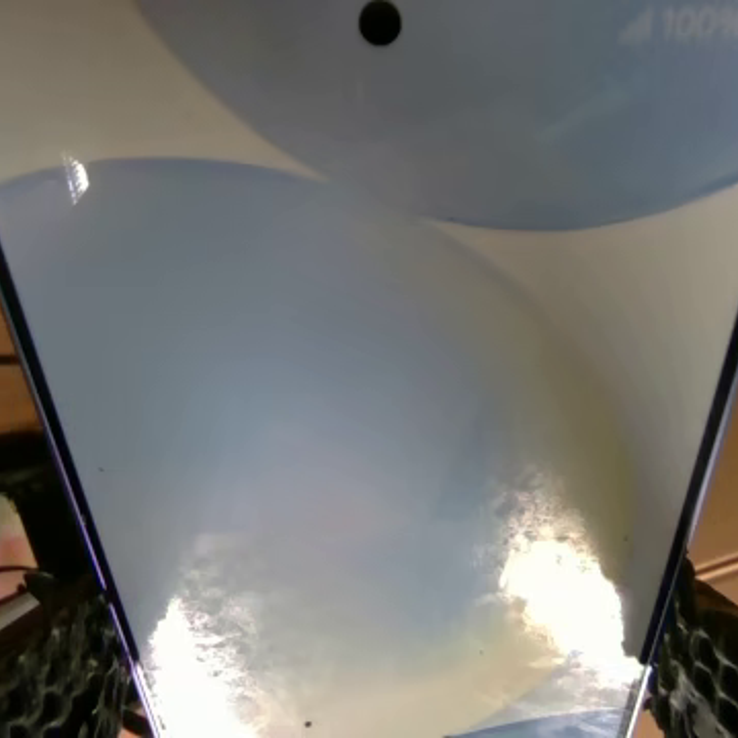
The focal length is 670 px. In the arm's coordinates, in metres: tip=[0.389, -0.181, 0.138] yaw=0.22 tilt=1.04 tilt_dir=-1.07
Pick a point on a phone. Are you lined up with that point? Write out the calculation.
Phone: pixel (378, 226)
Spot straight below the gripper: (399, 606)
Error right in the picture ≈ 0.016 m (measured in the arm's xy plane; from this camera angle, the point appears left of the landing spot)
Error up in the picture ≈ 0.039 m
Picture right, in the arm's axes = (cos(yaw), sin(yaw)) = (cos(0.22), sin(0.22)) = (0.976, 0.218)
Picture up, in the arm's axes = (-sin(yaw), cos(yaw)) = (-0.218, 0.976)
Move = error right * picture right + error up * picture up = 0.016 * (0.976, 0.218) + 0.039 * (-0.218, 0.976) = (0.007, 0.042) m
Target = tip + move = (0.389, -0.181) + (0.007, 0.042) = (0.396, -0.139) m
Length of the move = sqrt(0.007^2 + 0.042^2) = 0.043 m
Lined up (within 0.02 m)? 0.043 >= 0.02, so no
